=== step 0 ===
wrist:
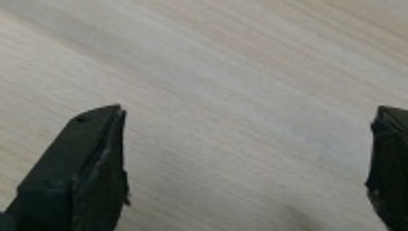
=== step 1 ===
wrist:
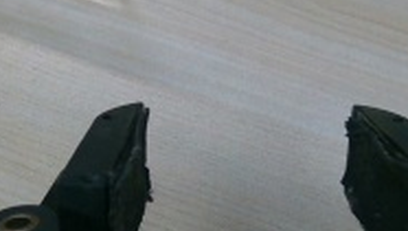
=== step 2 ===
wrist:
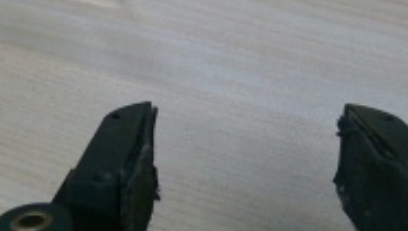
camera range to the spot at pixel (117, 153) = 8 cm
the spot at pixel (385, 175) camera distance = 8 cm
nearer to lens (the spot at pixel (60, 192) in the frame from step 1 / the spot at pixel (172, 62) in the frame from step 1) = the spot at pixel (60, 192) in the frame from step 1
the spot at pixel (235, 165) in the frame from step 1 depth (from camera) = 15 cm
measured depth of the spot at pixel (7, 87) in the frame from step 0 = 13 cm
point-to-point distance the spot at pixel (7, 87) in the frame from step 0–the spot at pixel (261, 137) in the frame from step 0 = 7 cm
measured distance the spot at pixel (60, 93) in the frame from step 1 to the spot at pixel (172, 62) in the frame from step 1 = 4 cm
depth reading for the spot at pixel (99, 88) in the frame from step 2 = 16 cm
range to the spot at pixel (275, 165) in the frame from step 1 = 15 cm
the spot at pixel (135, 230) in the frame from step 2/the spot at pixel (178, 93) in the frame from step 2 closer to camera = the spot at pixel (135, 230) in the frame from step 2
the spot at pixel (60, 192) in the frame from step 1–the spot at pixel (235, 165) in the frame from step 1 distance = 8 cm
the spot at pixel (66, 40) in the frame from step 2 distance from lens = 17 cm
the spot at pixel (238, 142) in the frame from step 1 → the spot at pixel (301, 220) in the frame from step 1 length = 3 cm
